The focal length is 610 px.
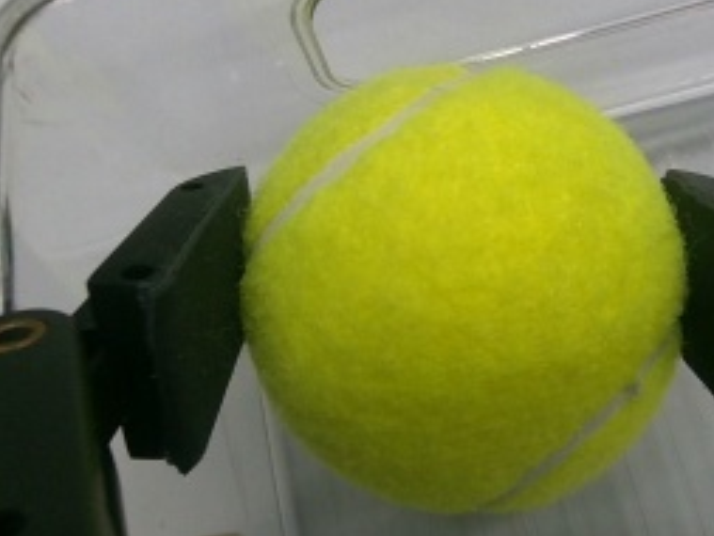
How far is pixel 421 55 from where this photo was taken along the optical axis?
15.1 centimetres

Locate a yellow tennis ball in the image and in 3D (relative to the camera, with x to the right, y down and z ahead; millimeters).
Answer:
[464,289], at (14, 3, 78)

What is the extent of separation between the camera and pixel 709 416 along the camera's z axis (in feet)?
0.385

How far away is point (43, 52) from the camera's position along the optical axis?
0.178 meters

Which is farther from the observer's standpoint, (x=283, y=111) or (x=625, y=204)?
(x=283, y=111)

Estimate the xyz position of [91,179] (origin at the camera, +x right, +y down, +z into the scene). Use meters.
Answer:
(-0.068, -0.023, 0.164)

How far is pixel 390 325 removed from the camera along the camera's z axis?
0.264 ft

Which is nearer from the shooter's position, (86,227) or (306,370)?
(306,370)

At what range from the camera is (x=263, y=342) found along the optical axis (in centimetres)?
9.5

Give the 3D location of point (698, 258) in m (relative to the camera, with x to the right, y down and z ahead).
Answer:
(0.054, -0.002, 0.091)

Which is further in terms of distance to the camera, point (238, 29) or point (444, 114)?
point (238, 29)

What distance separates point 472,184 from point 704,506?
0.084 metres

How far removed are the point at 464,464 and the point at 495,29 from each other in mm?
109

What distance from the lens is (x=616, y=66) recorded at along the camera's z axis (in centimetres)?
14.0

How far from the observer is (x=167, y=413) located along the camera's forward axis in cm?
8.2

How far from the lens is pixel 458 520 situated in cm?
12.4

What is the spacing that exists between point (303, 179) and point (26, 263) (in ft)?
0.333

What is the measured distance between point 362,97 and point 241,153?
0.235ft

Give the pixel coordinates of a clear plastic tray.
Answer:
[100,83]
